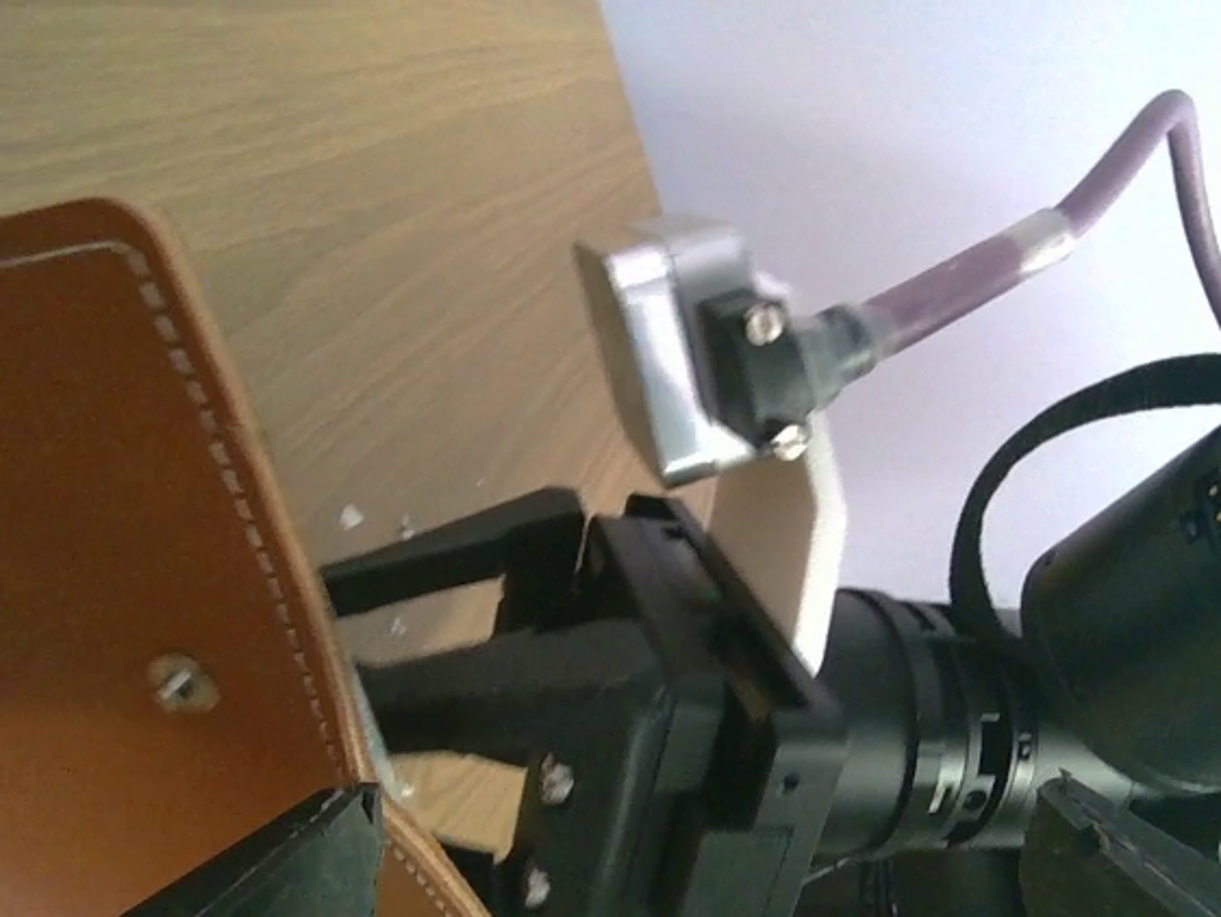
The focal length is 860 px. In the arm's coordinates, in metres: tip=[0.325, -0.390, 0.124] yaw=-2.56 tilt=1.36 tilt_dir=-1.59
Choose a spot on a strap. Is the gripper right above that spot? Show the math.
Strap: pixel (1196, 379)
Spot straight below the gripper: (13, 882)
Offset right in the picture ≈ 0.057 m
Offset up in the picture ≈ 0.082 m
Picture right, in the arm's axes = (cos(yaw), sin(yaw)) = (cos(-2.56), sin(-2.56)) = (-0.836, -0.549)
Picture up, in the arm's axes = (-sin(yaw), cos(yaw)) = (0.549, -0.836)
Move = offset right × picture right + offset up × picture up = 0.057 × (-0.836, -0.549) + 0.082 × (0.549, -0.836) = (-0.003, -0.100) m
Goal = tip + move = (0.325, -0.390) + (-0.003, -0.100) = (0.322, -0.490) m
Length of the move = √((-0.003)² + (-0.100)²) = 0.100 m
Lined up (within 0.02 m)? 0.100 ≥ 0.02, so no
